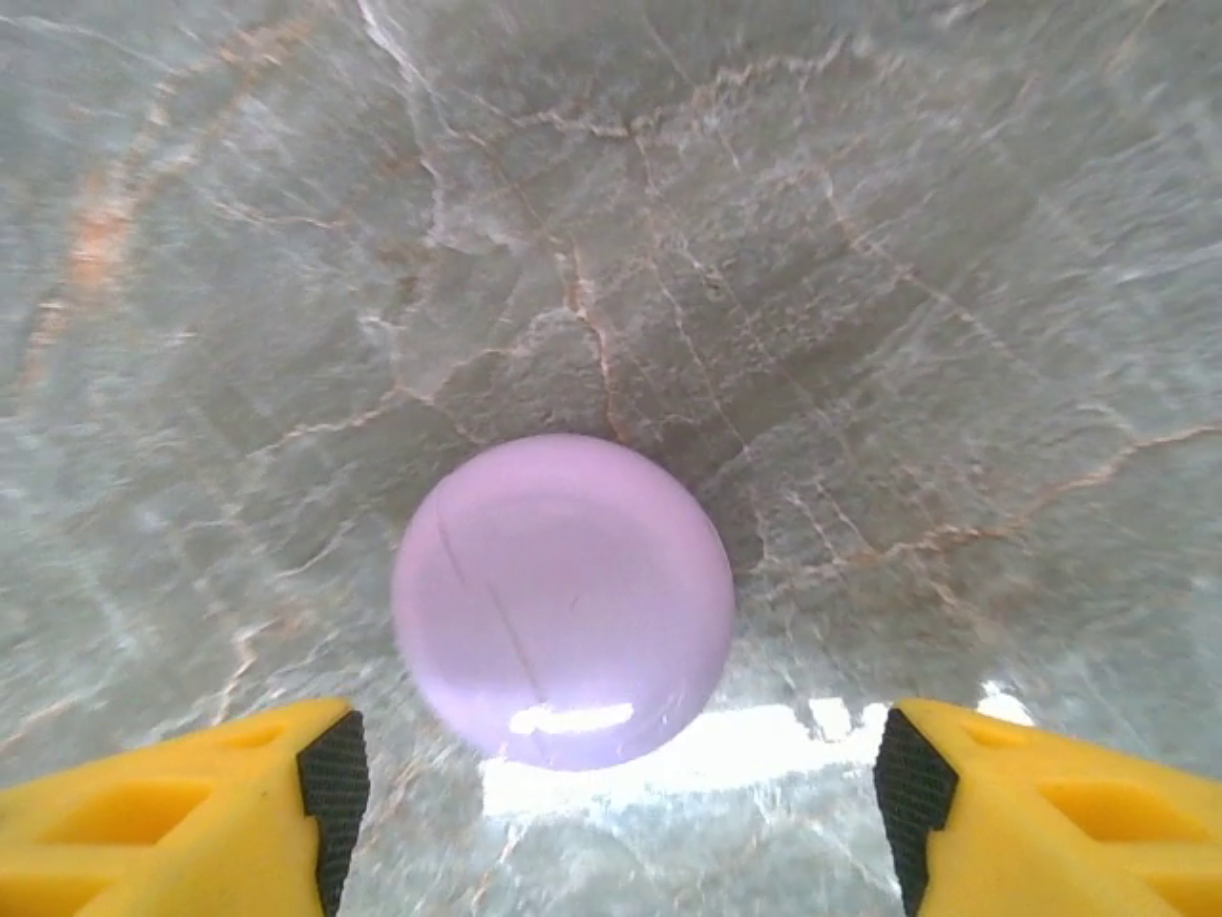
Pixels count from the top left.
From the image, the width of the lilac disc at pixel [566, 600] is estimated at 5.0 cm.
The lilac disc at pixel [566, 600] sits 10.1 cm from the camera.
